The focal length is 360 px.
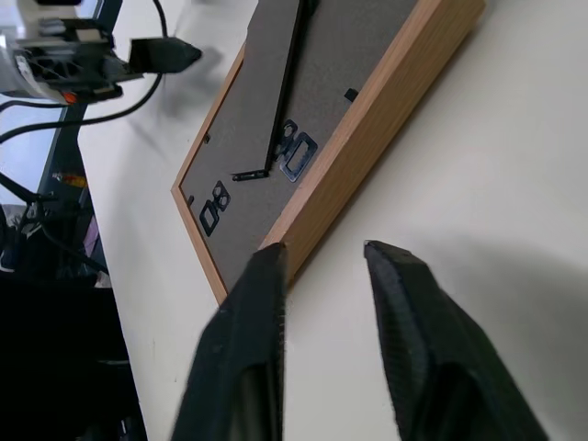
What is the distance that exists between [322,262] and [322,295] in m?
0.015

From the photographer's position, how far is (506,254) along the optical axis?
10.8 centimetres

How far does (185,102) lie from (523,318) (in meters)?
0.299

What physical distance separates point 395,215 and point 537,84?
61mm

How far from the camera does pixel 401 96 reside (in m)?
0.135

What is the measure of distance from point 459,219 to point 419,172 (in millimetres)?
25

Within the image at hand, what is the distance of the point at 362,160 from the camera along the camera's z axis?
14.6 cm

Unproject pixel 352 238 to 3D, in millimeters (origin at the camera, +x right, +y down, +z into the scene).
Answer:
(27, 8, 153)

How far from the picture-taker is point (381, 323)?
0.282ft

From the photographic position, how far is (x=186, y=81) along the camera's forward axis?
0.326m

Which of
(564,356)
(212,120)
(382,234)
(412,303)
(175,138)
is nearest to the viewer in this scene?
(412,303)

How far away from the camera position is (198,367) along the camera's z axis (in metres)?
0.061

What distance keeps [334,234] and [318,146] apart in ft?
0.129

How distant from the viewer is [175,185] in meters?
0.256

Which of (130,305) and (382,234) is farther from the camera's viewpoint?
(130,305)

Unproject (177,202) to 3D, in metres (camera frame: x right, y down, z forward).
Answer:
(-0.077, -0.012, 0.250)

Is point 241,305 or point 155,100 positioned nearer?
point 241,305

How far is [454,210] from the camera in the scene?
0.404 ft

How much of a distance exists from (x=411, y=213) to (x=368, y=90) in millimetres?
48

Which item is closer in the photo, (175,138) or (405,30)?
(405,30)

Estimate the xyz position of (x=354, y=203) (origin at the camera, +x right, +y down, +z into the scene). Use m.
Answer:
(0.028, -0.007, 0.156)

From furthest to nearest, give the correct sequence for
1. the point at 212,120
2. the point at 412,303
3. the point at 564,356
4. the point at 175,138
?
the point at 175,138 > the point at 212,120 > the point at 564,356 > the point at 412,303

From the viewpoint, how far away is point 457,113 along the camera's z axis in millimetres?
130
